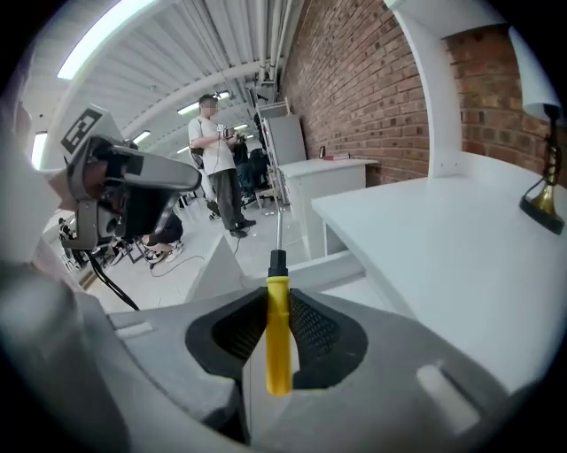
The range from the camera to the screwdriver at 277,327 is 0.1 m.
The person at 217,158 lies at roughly 1.3 m from the camera.
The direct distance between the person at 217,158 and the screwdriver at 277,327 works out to 1.6 m.
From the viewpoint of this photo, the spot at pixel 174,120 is 2.6 m away.
